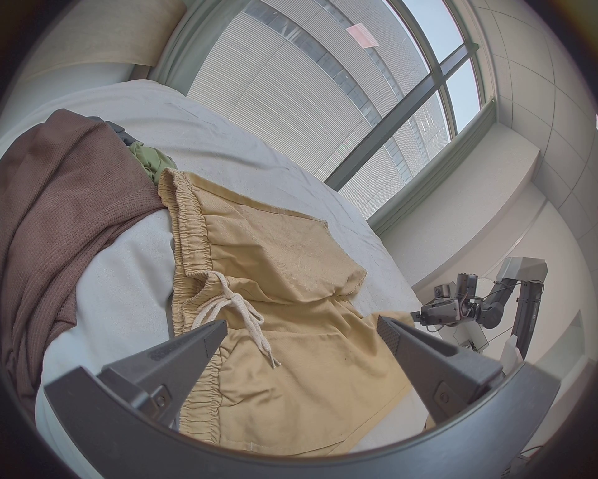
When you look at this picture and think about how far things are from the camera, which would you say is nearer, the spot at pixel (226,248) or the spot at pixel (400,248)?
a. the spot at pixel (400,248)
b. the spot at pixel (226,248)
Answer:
b
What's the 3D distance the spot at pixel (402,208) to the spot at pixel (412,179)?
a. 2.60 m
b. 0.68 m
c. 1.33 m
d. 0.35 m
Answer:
d
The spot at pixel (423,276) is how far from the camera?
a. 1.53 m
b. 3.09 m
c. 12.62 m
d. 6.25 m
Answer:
a
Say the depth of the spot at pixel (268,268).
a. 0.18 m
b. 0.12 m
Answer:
a
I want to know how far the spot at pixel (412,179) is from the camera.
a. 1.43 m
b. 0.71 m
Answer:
a
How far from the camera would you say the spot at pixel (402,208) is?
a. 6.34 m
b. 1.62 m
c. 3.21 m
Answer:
b
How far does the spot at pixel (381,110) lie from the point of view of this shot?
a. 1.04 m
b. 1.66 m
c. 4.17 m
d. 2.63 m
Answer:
a
